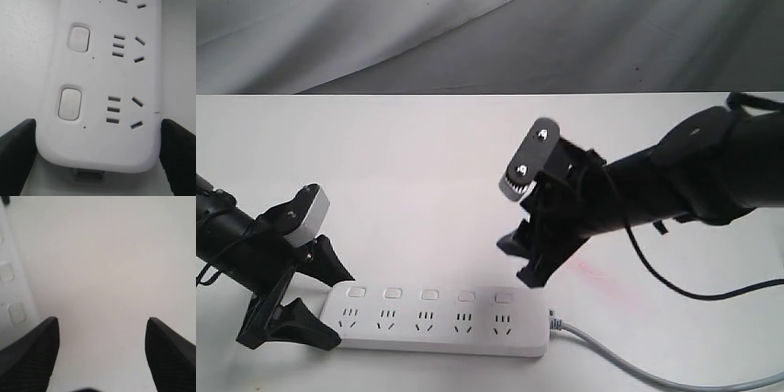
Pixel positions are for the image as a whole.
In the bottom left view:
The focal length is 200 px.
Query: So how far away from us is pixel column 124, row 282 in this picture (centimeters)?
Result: 24 centimeters.
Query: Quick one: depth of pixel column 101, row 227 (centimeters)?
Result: 26 centimeters.
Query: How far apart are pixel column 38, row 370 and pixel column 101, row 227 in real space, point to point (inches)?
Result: 8 inches.
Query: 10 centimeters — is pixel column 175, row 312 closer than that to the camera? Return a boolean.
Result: False
